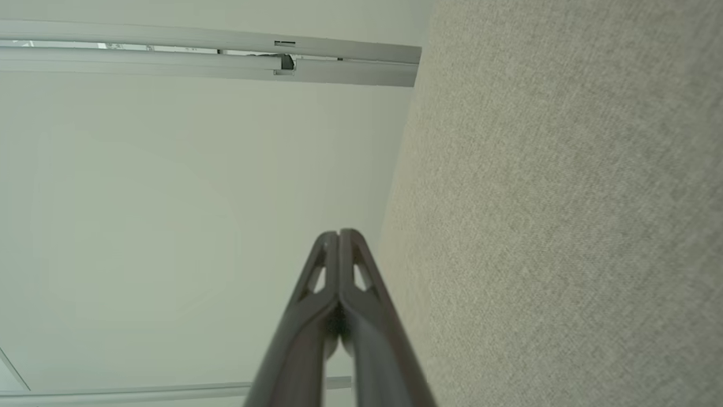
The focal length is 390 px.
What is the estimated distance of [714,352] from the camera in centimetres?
12.2

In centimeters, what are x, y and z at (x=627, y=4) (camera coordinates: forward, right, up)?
(15.2, 10.0, 7.5)

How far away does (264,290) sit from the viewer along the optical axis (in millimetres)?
985

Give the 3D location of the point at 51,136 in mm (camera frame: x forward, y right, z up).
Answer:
(670, -579, 127)

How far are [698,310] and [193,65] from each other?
27.73 inches

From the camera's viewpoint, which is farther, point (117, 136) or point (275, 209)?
point (275, 209)

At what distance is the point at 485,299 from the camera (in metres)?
0.240

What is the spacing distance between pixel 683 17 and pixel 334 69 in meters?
0.603

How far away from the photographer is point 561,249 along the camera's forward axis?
18.3 cm

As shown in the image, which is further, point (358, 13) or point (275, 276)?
point (275, 276)

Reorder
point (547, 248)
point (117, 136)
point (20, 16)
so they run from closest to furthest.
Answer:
point (547, 248)
point (20, 16)
point (117, 136)

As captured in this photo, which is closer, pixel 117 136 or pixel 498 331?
pixel 498 331

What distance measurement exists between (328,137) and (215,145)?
22.3cm

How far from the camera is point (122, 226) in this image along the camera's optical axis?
80.6cm

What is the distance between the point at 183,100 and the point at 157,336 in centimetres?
69.0

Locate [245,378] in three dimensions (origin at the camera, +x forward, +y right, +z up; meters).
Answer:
(1.177, -0.363, -0.548)

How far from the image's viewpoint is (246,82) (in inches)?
26.78

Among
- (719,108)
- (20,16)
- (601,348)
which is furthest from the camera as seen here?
(20,16)

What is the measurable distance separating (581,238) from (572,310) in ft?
0.105

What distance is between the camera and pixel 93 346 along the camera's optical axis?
3.245ft

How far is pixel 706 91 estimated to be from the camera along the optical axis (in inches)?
4.93

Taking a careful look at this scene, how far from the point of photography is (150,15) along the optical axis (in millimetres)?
598

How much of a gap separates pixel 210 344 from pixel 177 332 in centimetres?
10.3
